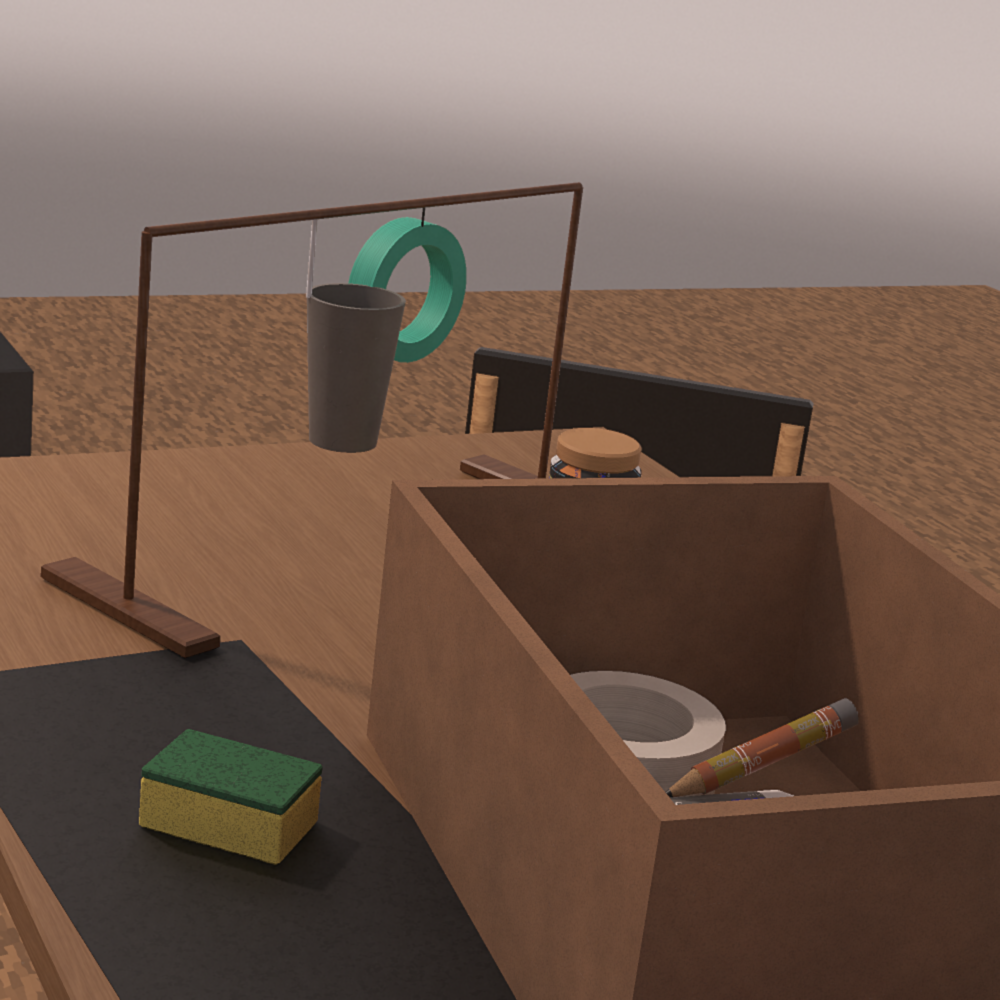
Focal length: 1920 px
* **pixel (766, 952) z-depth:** 33 inches
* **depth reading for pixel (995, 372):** 234 inches
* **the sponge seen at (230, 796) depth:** 41 inches
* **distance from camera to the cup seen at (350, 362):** 54 inches
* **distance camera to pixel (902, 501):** 184 inches
